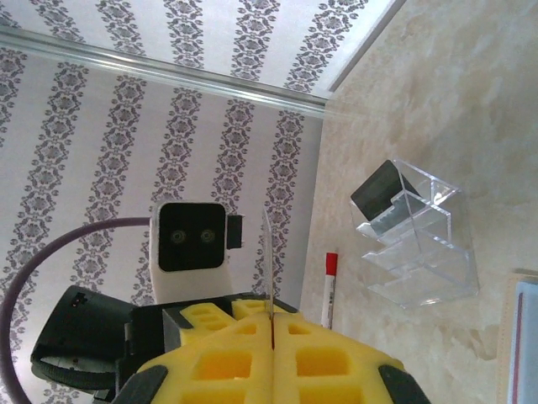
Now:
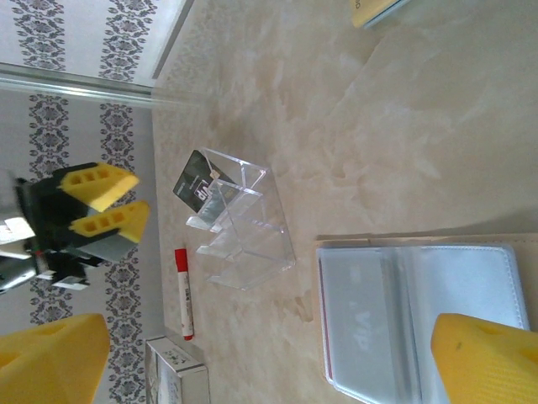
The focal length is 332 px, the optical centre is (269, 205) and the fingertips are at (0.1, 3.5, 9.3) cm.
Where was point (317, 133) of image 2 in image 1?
[536, 158]
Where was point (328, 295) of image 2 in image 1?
[527, 335]
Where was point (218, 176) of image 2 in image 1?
[406, 187]
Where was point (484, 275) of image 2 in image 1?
out of view
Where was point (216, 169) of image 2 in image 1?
[405, 180]
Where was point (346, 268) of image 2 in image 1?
out of view
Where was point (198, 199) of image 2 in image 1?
[377, 208]
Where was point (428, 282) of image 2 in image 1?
out of view
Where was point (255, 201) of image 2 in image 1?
[440, 219]
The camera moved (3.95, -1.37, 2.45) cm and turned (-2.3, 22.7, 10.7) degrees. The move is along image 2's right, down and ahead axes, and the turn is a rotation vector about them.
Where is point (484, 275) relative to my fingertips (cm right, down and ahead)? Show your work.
Same point in image 1: out of view, so can't triangulate
Depth by eye ≈ 14.6 cm
Right of the camera = (x − centre x) × depth / focal length = (484 − 269) × 14.6 / 332 = 9.5 cm
Down from the camera = (y − centre y) × depth / focal length = (275 − 205) × 14.6 / 332 = 3.1 cm
Offset = (right, down, depth) − fingertips = (9.5, 3.1, 14.6) − (0.1, 3.5, 9.3) = (9.4, -0.4, 5.3) cm
Between the fingers? no
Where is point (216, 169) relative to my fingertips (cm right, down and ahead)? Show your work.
Same point in image 1: (405, 180)
Lens distortion: small
Without the rotation = (405, 180) rotated by (2.3, -22.7, -10.7) degrees = (260, 157)
Disparity in x = 260 − 216 = 44 px
Pixels from centre = 260 − 269 = -9 px
Depth = (focal length × move right − pixels from centre × move ahead) / disparity = (332 × 3.95 − (-9) × 2.45) / 44 = (1311.4 − (-22.05)) / 44 = 1333.45 / 44 = 30.3 cm
Right of the camera = (x − centre x) × depth / focal length = (216 − 269) × 30.3 / 332 = -4.8 cm
Down from the camera = (y − centre y) × depth / focal length = (169 − 205) × 30.3 / 332 = -3.3 cm
Offset = (right, down, depth) − fingertips = (-4.8, -3.3, 30.3) − (0.1, 3.5, 9.3) = (-4.9, -6.8, 21.0) cm
Between the fingers? no
